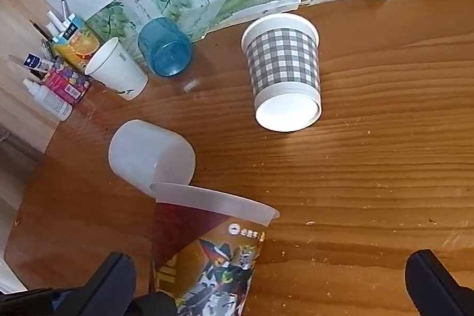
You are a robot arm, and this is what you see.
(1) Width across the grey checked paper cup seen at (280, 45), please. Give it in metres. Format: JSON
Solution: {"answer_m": 0.055}
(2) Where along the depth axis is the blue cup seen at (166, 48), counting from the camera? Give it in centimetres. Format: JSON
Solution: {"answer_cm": 39.3}
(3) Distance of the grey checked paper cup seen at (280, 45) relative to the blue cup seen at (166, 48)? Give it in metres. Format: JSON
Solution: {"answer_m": 0.209}
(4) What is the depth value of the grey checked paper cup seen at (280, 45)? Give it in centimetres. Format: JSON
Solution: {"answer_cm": 25.2}
